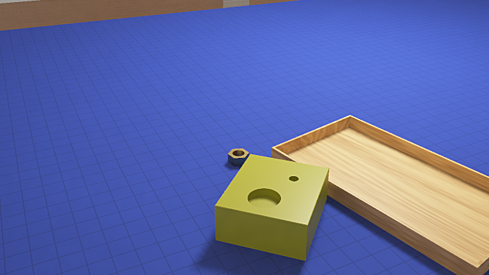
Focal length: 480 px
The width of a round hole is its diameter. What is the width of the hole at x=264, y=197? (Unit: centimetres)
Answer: 3
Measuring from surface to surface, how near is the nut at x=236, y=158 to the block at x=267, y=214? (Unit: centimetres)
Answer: 3
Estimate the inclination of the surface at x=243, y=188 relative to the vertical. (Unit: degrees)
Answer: 90
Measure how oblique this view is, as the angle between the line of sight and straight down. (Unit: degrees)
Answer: 62
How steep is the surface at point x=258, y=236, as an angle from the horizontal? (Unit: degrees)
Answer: 90
